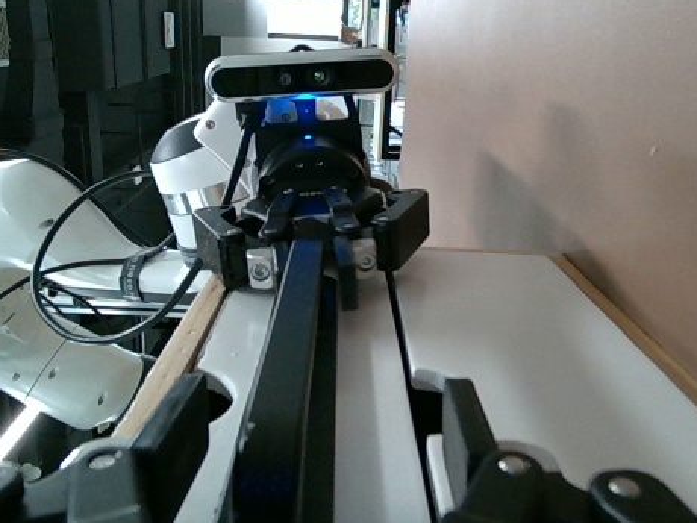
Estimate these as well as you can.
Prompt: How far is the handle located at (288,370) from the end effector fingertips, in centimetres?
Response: Distance is 1.8 centimetres.

